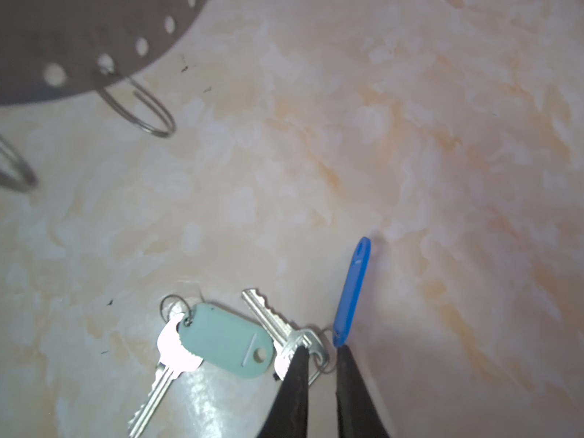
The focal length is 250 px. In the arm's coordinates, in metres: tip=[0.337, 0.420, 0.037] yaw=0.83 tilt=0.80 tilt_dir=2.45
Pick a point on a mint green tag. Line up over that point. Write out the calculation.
Mint green tag: pixel (234, 344)
Where the gripper would land: (324, 350)
Offset right in the image ≈ -0.045 m
Offset up in the image ≈ 0.002 m
Image right, in the arm's axes = (cos(yaw), sin(yaw)) = (cos(0.83), sin(0.83)) = (0.675, 0.738)
Image up, in the arm's axes = (-sin(yaw), cos(yaw)) = (-0.738, 0.675)
Move = offset right · image right + offset up · image up = -0.045 · (0.675, 0.738) + 0.002 · (-0.738, 0.675) = (-0.032, -0.032) m
New position = tip + move = (0.337, 0.420) + (-0.032, -0.032) = (0.305, 0.388) m
Length of the move = √((-0.032)² + (-0.032)²) = 0.045 m
Lined up before moving (within 0.02 m)? 0.045 ≥ 0.02, so no
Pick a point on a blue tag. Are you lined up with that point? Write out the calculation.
Blue tag: pixel (360, 257)
Where the gripper would land: (324, 350)
Offset right in the image ≈ 0.018 m
Offset up in the image ≈ 0.040 m
Image right, in the arm's axes = (cos(yaw), sin(yaw)) = (cos(0.83), sin(0.83)) = (0.675, 0.738)
Image up, in the arm's axes = (-sin(yaw), cos(yaw)) = (-0.738, 0.675)
Move = offset right · image right + offset up · image up = 0.018 · (0.675, 0.738) + 0.040 · (-0.738, 0.675) = (-0.017, 0.040) m
New position = tip + move = (0.337, 0.420) + (-0.017, 0.040) = (0.320, 0.460) m
Length of the move = √((-0.017)² + 0.040²) = 0.043 m
Lined up (within 0.02 m)? 0.043 ≥ 0.02, so no
